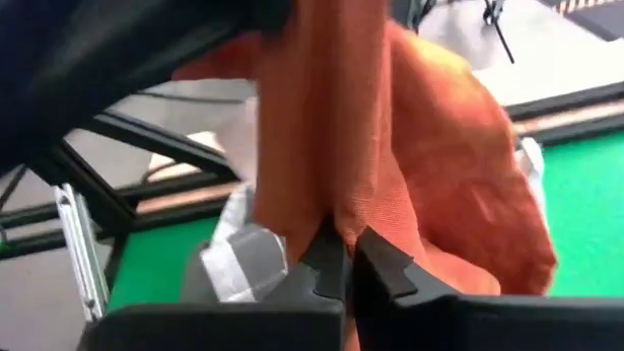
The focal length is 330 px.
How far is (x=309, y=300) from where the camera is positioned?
58 millimetres

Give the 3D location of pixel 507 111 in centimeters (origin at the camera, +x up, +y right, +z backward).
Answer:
(7.8, 23.8, -39.7)

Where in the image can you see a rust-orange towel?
[430,166]

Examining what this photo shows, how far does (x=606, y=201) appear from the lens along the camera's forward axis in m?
0.319

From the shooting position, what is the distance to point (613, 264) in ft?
0.927

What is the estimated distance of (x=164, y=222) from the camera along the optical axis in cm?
39.4

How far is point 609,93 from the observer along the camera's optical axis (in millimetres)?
389

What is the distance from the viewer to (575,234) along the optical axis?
304mm

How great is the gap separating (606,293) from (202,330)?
14.02 inches

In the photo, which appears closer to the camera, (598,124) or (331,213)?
(331,213)

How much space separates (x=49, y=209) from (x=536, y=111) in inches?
24.42

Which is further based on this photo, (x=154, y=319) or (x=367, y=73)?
(x=367, y=73)

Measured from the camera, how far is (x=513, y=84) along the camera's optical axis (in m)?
0.424

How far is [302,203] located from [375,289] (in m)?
0.043

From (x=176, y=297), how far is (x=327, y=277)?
317 mm

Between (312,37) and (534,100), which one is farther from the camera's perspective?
(534,100)

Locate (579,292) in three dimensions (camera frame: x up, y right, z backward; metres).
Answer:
(-0.099, 0.226, -0.273)

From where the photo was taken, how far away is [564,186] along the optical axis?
0.337 metres
